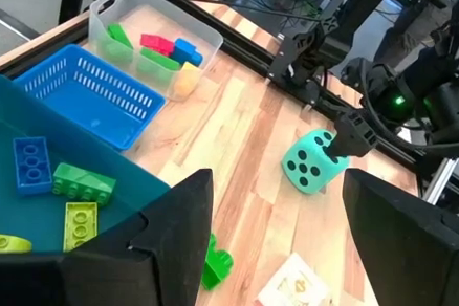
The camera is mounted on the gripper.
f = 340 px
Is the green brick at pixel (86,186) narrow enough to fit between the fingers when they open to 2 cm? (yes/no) no
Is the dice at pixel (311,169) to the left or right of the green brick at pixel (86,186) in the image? right
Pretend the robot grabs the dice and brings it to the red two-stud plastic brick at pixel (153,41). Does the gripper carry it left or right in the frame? left
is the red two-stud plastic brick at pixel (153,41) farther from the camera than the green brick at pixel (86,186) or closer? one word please farther
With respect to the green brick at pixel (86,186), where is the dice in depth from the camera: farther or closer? farther
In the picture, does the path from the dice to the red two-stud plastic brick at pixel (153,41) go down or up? up
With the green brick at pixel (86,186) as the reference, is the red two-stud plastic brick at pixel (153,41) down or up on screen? up
